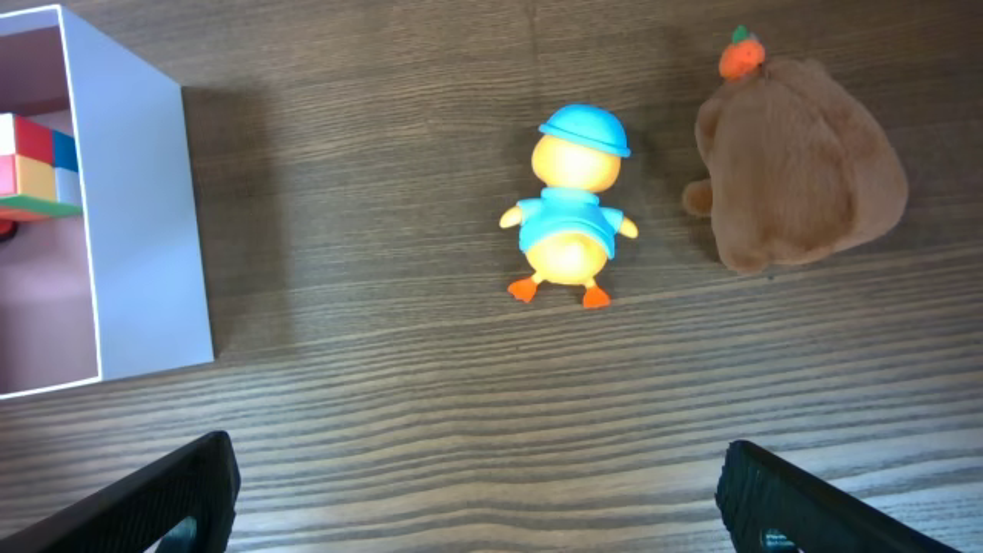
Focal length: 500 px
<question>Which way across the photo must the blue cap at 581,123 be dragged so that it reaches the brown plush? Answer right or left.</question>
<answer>right</answer>
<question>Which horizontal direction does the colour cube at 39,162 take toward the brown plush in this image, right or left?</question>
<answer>right</answer>
